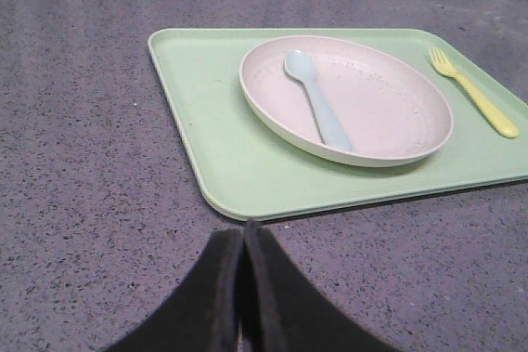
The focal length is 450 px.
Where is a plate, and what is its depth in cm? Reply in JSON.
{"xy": [393, 114], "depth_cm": 44.1}
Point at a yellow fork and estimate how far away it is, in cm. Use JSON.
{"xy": [495, 116], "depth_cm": 46.5}
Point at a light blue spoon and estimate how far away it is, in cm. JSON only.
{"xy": [299, 67], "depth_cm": 46.9}
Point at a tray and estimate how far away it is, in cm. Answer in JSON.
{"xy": [253, 175], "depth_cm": 35.3}
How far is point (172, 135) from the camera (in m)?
0.376
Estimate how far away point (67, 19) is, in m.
0.495
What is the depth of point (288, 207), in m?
0.332
